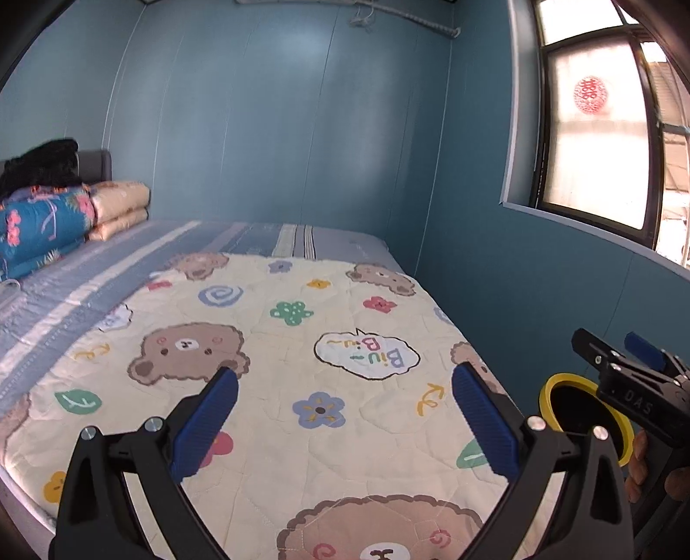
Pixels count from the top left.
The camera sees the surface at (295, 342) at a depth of 505 millimetres.
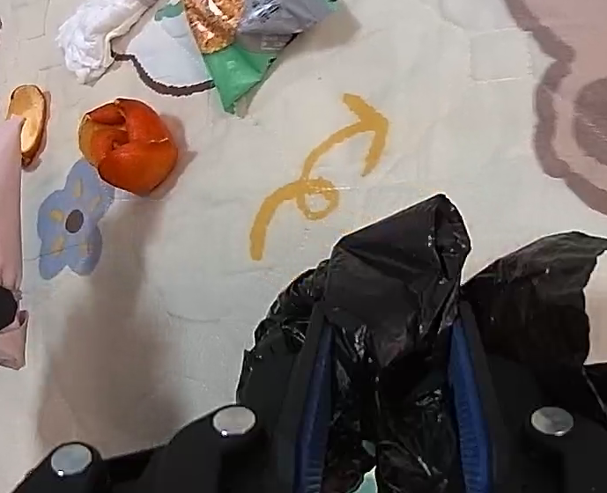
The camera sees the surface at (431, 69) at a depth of 220 millimetres.
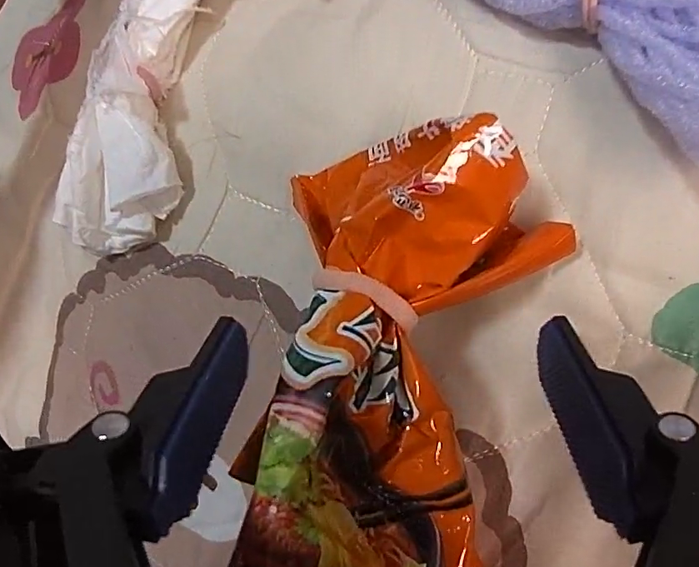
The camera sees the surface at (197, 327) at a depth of 182 millimetres.
